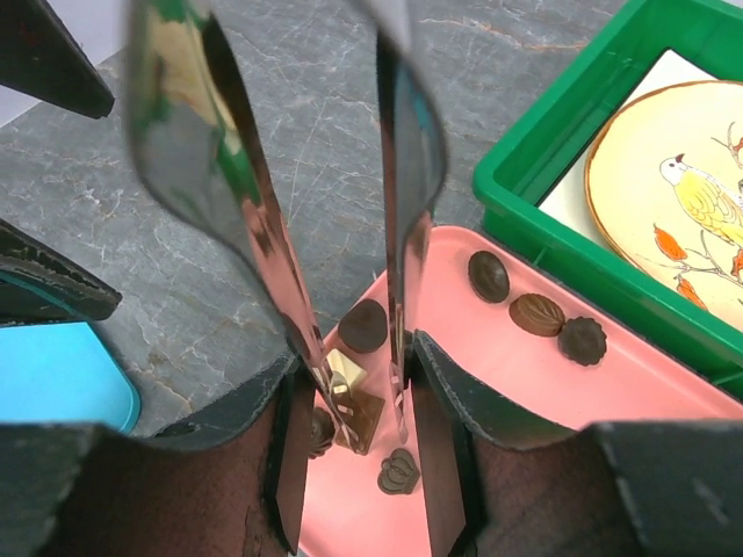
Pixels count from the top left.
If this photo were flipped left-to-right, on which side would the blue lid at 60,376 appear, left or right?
right
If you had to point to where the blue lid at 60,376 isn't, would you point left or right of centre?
right
